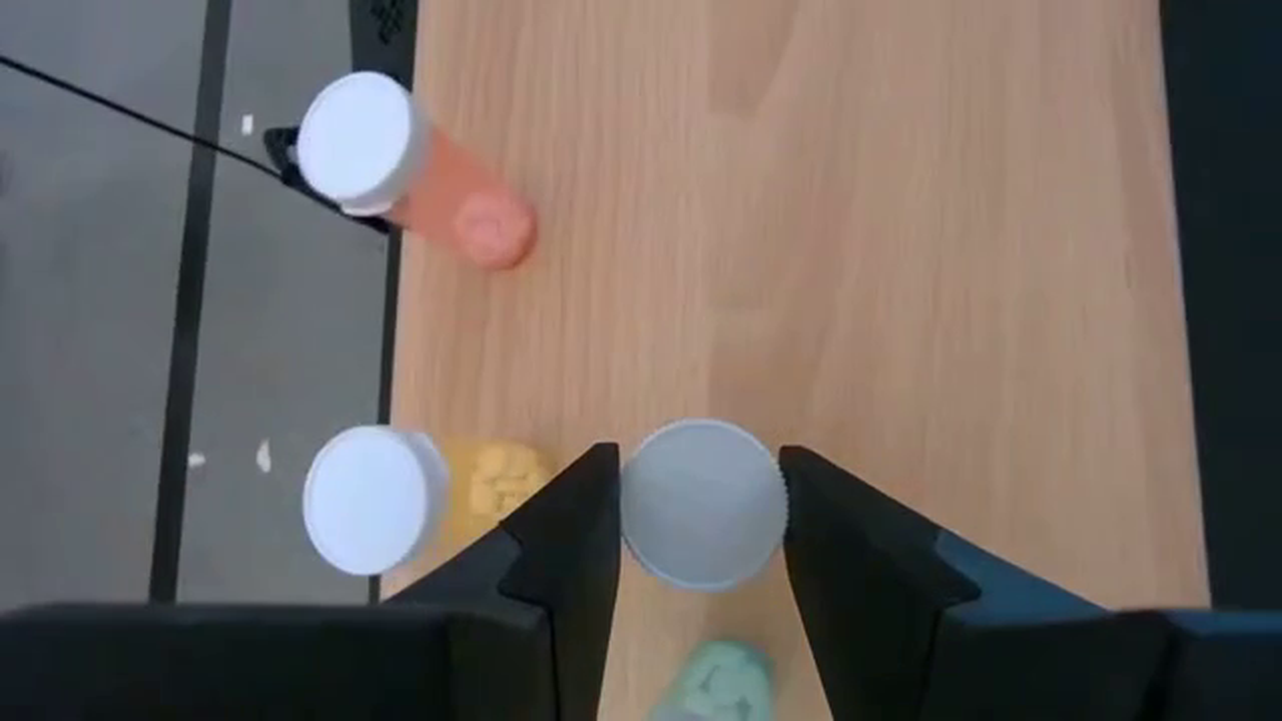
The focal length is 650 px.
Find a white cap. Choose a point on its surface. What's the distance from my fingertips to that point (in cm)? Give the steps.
Where the fingertips would meet: pixel (706, 479), depth ≈ 11.0 cm
White cap: pixel (702, 577), depth ≈ 9.7 cm
Forward = object depth − fingertip depth = 9.7 − 11.0 = -1.3 cm
Right of the fingertips ≈ -0.2 cm
Down from the fingertips ≈ 1.3 cm
Straight-line distance = √(forward² + right² + down²) = √((-1.3)² + (-0.2)² + 1.3²) = 1.8 cm
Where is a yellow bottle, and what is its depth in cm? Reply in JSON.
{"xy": [375, 499], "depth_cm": 11.4}
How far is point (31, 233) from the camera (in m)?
1.377
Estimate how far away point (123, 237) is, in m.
1.315
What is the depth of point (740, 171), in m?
0.166
